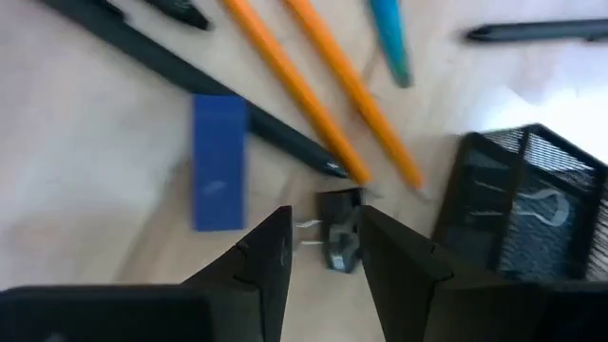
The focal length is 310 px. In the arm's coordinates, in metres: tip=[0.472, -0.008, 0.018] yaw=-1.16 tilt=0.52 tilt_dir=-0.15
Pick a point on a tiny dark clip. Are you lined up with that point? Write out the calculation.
Tiny dark clip: pixel (339, 233)
Spot straight below the gripper: (310, 217)
Offset right in the image ≈ 0.010 m
Offset up in the image ≈ -0.007 m
Image right, in the arm's axes = (cos(yaw), sin(yaw)) = (cos(-1.16), sin(-1.16)) = (0.399, -0.917)
Image up, in the arm's axes = (-sin(yaw), cos(yaw)) = (0.917, 0.399)
Move = offset right * image right + offset up * image up = 0.010 * (0.399, -0.917) + (-0.007) * (0.917, 0.399) = (-0.002, -0.012) m
New position = tip + move = (0.472, -0.008) + (-0.002, -0.012) = (0.470, -0.020) m
Distance to move = sqrt((-0.002)^2 + (-0.012)^2) = 0.012 m
Lined up (within 0.02 m)? 0.012 < 0.02, so yes
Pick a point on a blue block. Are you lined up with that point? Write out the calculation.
Blue block: pixel (218, 162)
Spot straight below the gripper: (310, 217)
Offset right in the image ≈ -0.039 m
Offset up in the image ≈ 0.021 m
Image right, in the arm's axes = (cos(yaw), sin(yaw)) = (cos(-1.16), sin(-1.16)) = (0.399, -0.917)
Image up, in the arm's axes = (-sin(yaw), cos(yaw)) = (0.917, 0.399)
Move = offset right * image right + offset up * image up = -0.039 * (0.399, -0.917) + 0.021 * (0.917, 0.399) = (0.004, 0.044) m
New position = tip + move = (0.472, -0.008) + (0.004, 0.044) = (0.476, 0.036) m
Distance to move = sqrt(0.004^2 + 0.044^2) = 0.044 m
Lined up (within 0.02 m)? 0.044 >= 0.02, so no
